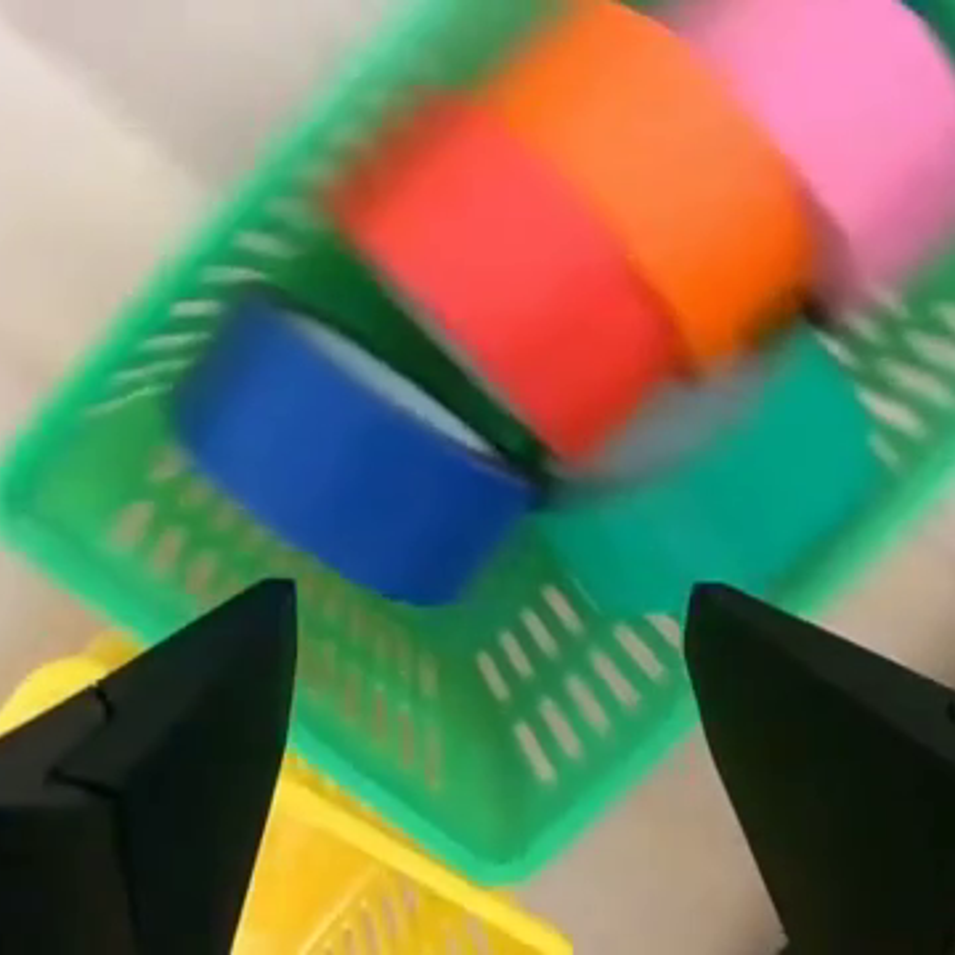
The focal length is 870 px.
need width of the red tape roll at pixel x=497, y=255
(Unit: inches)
1.1 inches

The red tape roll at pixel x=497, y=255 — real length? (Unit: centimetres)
5.9 centimetres

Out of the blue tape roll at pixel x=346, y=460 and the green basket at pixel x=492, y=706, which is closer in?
the blue tape roll

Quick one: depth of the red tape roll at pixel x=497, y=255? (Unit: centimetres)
12.8 centimetres

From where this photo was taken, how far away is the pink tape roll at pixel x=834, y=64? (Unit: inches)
4.9 inches

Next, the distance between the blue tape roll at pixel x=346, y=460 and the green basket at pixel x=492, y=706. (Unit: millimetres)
69 millimetres

